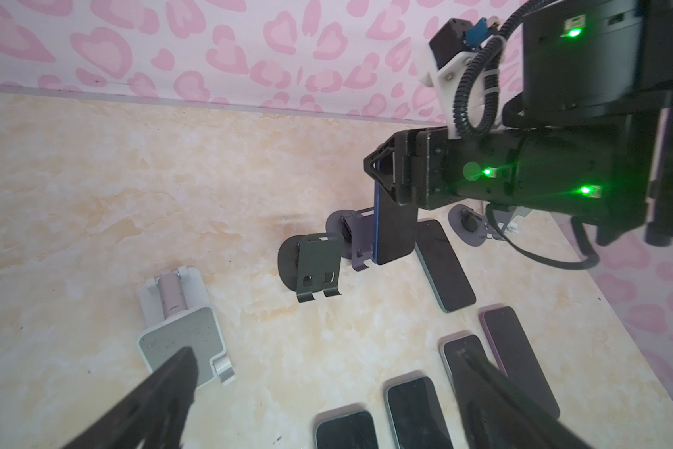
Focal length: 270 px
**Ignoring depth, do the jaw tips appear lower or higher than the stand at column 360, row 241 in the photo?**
Lower

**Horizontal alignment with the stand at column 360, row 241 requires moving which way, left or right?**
Right

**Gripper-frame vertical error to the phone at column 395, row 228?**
Down 8.6 cm

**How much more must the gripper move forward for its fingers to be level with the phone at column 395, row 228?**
Approximately 23.7 cm

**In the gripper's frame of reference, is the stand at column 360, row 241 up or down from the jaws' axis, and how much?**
Down 12.3 cm

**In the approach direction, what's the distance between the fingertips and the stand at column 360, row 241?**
Approximately 26.7 cm

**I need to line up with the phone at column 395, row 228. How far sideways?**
Right 9.5 cm

